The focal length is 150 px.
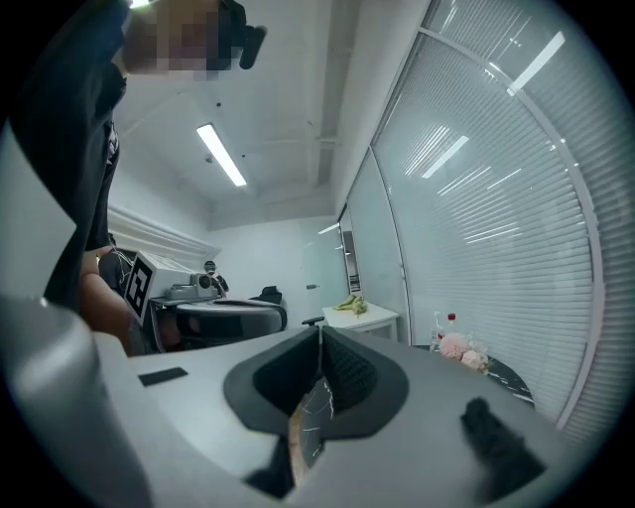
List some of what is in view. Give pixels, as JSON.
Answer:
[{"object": "flowers", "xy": [462, 350]}]

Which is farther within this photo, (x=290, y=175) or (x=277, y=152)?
(x=290, y=175)

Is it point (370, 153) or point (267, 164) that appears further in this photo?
point (267, 164)

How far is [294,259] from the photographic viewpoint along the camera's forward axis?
3158mm

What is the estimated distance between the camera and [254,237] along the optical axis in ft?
10.510

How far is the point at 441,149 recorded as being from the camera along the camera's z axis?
0.586m

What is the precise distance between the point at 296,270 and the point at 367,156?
7.995ft

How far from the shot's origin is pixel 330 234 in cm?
331.4

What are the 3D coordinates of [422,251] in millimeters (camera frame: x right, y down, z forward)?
(690, -4, 900)

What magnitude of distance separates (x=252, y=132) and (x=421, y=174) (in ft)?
8.511

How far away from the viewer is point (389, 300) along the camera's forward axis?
4.487 feet

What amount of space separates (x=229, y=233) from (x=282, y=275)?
1.625m

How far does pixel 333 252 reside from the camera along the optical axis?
323.4 centimetres

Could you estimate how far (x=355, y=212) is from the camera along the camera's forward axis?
6.865ft

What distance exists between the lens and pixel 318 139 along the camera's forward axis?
221.4 cm

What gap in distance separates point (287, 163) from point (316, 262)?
2206 mm

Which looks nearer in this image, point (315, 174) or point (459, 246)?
point (459, 246)

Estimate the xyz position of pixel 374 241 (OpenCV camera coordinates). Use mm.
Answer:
(601, -116, 1599)
